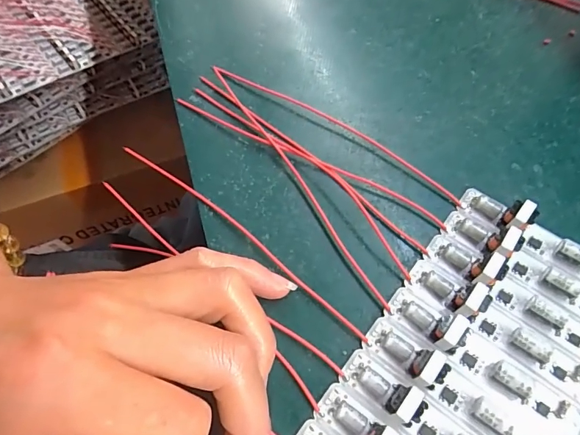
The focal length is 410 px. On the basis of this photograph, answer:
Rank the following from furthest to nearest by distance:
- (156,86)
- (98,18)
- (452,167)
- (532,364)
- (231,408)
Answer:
(156,86) > (98,18) > (452,167) > (532,364) > (231,408)

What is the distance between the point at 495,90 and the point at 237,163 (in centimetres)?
14.1

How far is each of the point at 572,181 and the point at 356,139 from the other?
10.1 cm

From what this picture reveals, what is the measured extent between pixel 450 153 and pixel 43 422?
0.189 meters

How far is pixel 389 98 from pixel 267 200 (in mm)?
88

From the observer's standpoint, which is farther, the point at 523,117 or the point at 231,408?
the point at 523,117

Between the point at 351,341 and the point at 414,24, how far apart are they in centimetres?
18.4

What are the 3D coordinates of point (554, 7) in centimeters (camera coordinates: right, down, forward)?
(15.8, -12.5, 24.5)

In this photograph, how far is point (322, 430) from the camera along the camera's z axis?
0.468ft

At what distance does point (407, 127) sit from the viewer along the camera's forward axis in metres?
0.207

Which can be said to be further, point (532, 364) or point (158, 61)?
point (158, 61)

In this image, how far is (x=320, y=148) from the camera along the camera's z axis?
0.207m

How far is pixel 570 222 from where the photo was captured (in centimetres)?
18.1

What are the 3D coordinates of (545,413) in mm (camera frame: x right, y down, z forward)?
(89, 68, 143)

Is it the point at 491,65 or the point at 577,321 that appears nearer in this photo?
the point at 577,321

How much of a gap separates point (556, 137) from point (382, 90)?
0.088m

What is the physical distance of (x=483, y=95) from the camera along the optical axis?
8.48 inches

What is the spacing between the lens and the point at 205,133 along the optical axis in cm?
20.6

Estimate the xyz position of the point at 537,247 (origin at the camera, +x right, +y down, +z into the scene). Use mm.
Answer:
(105, 13, 174)

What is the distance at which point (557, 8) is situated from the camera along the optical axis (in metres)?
0.246

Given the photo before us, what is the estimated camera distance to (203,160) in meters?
0.196

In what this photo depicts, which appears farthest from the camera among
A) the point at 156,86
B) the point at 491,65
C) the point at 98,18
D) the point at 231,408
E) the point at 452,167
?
the point at 156,86

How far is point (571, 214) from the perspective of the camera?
0.183 meters
